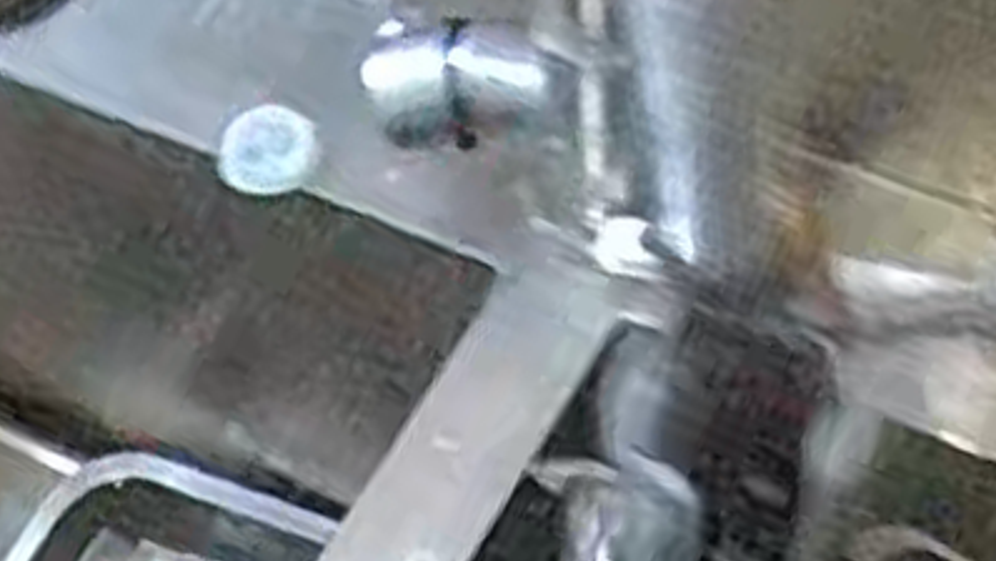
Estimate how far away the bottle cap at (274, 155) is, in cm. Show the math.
Opposite edges: (216, 151), (320, 151)
Actual span ≈ 3.5 cm
Span in pixels = 320 - 216 = 104 px
Focal length ≈ 1760 px
Depth = focal length × actual span / span in pixels = 1760 × 3.5 / 104 = 59.2 cm
